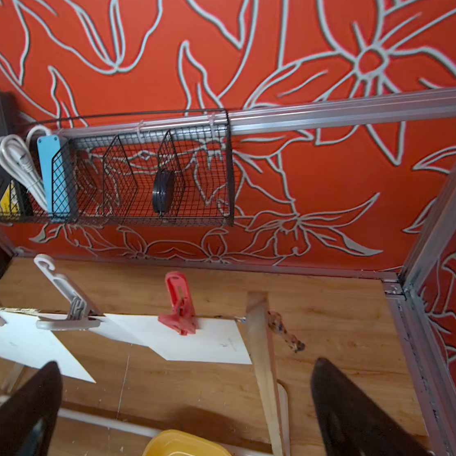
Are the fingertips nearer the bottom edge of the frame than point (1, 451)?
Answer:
No
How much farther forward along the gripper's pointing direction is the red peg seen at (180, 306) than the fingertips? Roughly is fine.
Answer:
About 68 mm
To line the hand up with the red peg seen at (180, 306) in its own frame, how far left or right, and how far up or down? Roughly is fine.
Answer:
Left 6 mm; down 35 mm
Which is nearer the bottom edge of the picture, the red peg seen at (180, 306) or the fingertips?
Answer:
The fingertips
